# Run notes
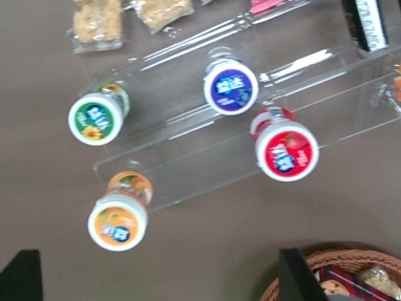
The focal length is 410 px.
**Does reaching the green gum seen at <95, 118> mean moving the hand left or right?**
Left

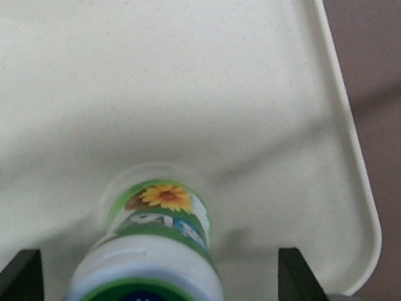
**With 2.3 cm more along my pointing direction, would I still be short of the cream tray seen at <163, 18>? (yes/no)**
Yes

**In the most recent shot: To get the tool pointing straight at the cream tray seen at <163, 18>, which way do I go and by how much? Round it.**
0 cm left; 9 cm up

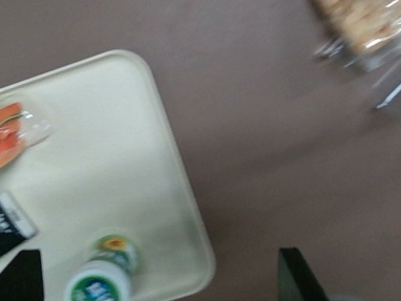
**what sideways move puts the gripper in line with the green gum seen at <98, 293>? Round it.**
7 cm left

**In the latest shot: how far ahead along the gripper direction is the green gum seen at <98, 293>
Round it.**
18 cm

